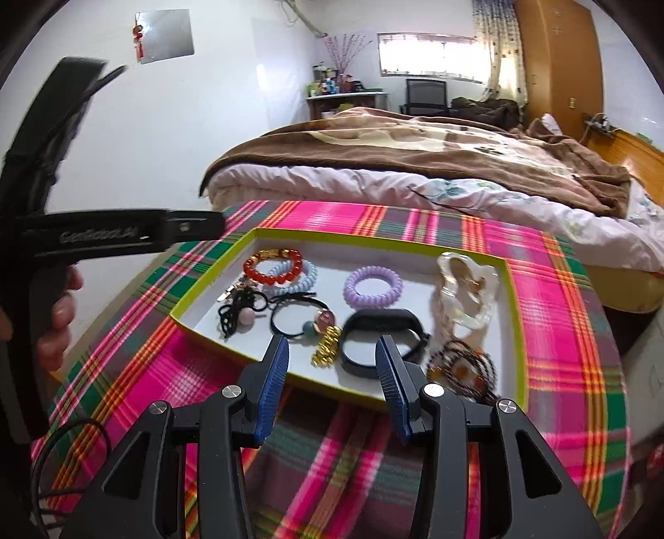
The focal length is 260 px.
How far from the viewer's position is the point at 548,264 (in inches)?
9.06

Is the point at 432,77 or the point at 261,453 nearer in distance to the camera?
the point at 261,453

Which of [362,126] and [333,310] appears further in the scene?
[362,126]

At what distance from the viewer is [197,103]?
1135 mm

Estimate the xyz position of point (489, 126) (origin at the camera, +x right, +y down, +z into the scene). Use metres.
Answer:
(1.156, -1.101, 1.339)

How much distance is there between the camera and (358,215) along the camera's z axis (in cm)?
35.2

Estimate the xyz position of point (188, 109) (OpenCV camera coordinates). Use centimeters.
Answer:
(-84.3, -100.5, 109.8)

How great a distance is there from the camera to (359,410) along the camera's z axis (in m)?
0.154

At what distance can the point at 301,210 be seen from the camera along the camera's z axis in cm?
38.8

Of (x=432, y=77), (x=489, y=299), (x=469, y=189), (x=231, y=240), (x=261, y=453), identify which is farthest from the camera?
(x=432, y=77)

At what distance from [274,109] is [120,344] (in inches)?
86.18

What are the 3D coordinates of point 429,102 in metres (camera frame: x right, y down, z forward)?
(0.994, -1.753, 1.961)

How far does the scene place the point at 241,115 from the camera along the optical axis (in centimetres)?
149.7

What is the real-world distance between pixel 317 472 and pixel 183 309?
179 millimetres

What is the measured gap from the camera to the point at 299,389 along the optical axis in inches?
6.74

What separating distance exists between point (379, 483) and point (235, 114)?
197.5 cm

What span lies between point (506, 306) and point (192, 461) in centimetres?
27.4

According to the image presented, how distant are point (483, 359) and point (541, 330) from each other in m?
0.092

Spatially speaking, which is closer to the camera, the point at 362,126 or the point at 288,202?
the point at 288,202

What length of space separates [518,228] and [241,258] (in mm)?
380

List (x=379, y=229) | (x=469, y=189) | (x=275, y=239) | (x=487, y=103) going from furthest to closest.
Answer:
(x=487, y=103)
(x=469, y=189)
(x=379, y=229)
(x=275, y=239)

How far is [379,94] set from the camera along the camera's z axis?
1999 millimetres

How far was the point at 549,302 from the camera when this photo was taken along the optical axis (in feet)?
0.625
